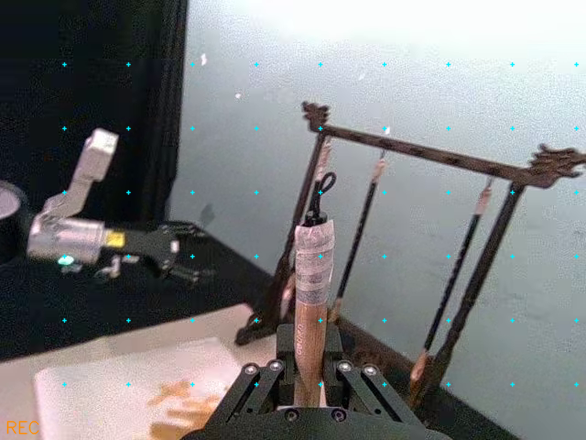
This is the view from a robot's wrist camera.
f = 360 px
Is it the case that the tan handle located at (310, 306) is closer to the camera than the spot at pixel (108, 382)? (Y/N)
Y

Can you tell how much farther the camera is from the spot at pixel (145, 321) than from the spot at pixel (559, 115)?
9.9cm

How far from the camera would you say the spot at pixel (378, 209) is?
63.7cm

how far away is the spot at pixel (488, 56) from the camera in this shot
50.6cm

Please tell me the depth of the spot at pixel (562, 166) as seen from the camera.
31.2cm

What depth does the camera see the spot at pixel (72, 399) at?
38.5cm

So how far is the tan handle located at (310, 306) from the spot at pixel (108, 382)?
39.4cm

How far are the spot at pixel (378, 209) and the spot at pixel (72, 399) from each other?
50.8cm

